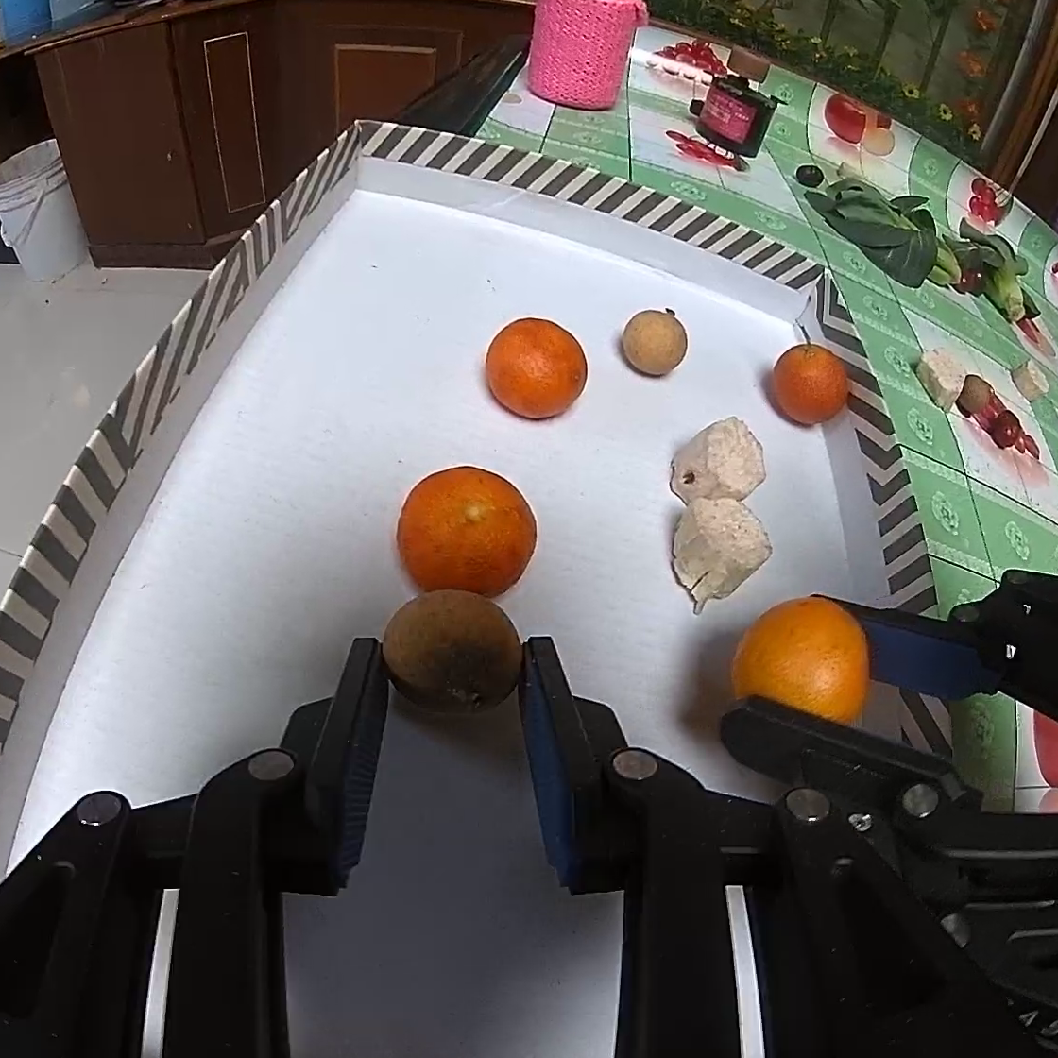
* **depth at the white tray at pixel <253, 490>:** 0.153 m
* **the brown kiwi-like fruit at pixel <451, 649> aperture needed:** 0.027 m
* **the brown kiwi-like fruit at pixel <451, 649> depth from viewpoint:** 0.109 m
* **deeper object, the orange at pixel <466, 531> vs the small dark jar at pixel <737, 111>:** the small dark jar
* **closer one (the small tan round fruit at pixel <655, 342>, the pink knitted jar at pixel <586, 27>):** the small tan round fruit
